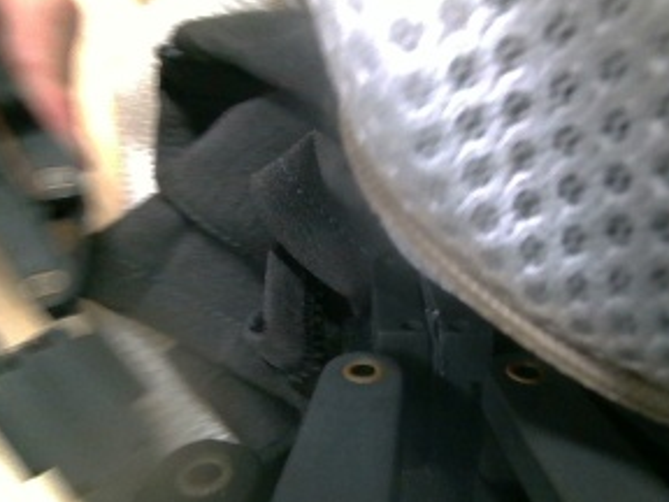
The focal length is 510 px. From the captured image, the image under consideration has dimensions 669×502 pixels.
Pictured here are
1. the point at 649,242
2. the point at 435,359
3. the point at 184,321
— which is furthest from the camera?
the point at 184,321

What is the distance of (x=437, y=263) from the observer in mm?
66

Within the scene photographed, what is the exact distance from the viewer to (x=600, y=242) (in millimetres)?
51

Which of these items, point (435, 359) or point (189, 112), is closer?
point (435, 359)

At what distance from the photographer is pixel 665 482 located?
52 millimetres

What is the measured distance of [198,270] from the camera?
0.135 metres

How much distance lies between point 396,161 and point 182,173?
90mm

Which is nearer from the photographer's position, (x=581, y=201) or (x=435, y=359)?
(x=581, y=201)

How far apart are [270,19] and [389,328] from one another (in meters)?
0.075

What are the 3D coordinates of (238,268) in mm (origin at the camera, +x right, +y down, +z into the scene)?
(-24, 5, 131)

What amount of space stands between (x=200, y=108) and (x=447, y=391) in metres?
0.105

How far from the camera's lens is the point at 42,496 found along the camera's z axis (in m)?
0.146

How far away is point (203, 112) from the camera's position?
0.471 ft

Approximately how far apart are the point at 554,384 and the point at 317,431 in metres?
0.032

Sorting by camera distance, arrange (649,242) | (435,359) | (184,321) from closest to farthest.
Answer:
1. (649,242)
2. (435,359)
3. (184,321)

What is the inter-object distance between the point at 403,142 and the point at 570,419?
0.130 ft

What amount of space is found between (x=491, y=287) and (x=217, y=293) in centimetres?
8.4

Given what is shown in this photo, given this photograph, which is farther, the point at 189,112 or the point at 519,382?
the point at 189,112

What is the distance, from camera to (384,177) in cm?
6.4

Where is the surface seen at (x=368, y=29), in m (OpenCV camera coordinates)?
(0.004, -0.025, 0.057)

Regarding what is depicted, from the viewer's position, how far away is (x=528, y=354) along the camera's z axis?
0.071 m

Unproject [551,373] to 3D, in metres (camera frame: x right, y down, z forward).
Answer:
(0.030, 0.017, 0.068)

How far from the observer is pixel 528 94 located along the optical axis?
51 millimetres
